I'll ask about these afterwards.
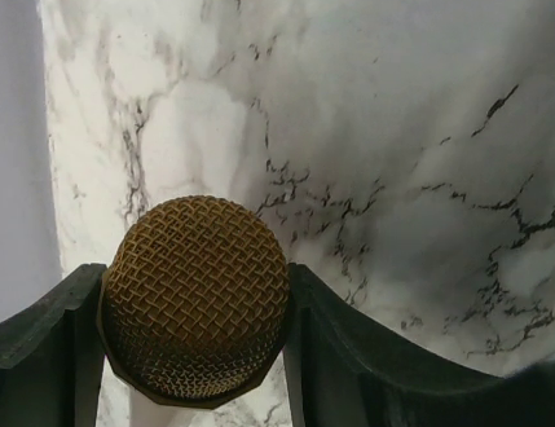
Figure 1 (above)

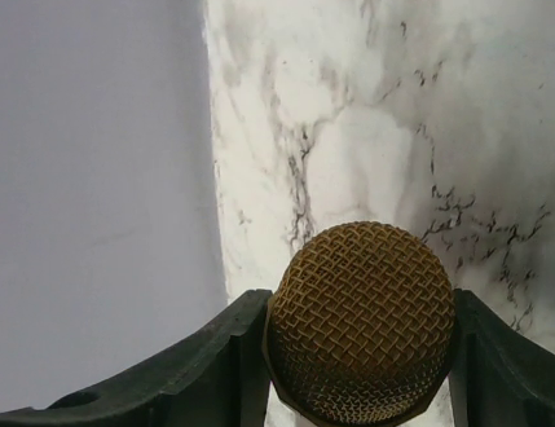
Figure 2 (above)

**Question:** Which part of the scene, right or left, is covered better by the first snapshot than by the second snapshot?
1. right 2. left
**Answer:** 1. right

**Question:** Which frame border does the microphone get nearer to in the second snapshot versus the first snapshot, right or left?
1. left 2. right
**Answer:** 2. right

